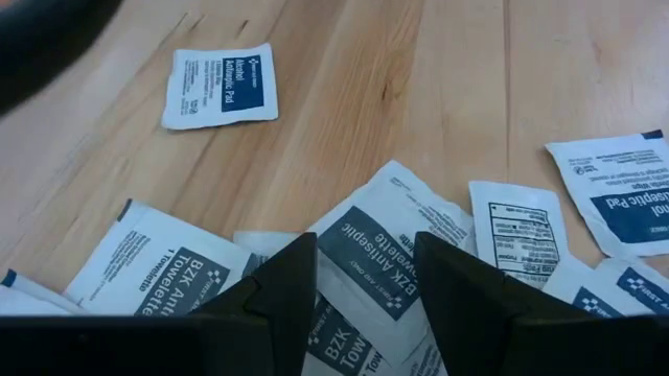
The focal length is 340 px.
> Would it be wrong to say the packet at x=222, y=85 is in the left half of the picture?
no
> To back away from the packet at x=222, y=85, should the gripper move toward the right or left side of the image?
right
